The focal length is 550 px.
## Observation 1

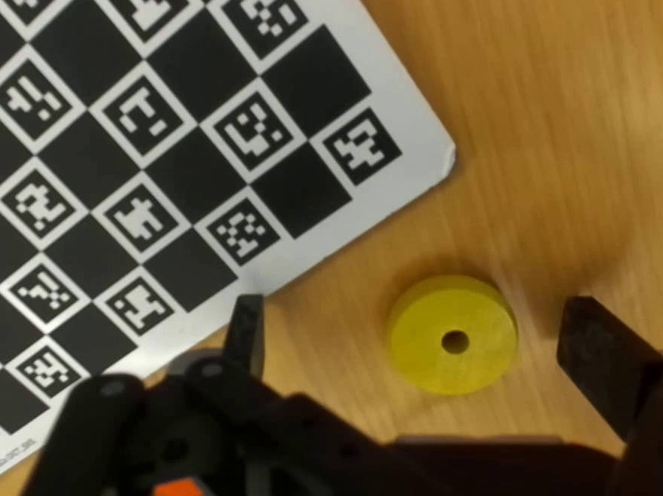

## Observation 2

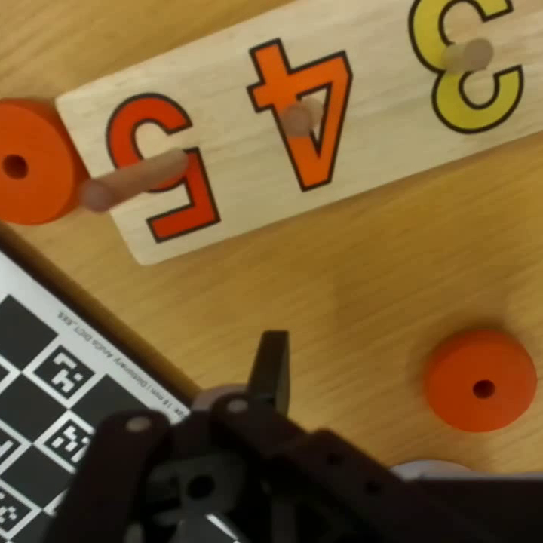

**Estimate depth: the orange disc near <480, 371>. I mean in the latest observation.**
The scene depth at the orange disc near <480, 371> is 18 centimetres.

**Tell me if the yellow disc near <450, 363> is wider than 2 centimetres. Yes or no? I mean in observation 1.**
yes

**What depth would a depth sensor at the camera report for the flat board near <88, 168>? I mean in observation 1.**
The estimated depth of the flat board near <88, 168> from the camera is 15 centimetres.

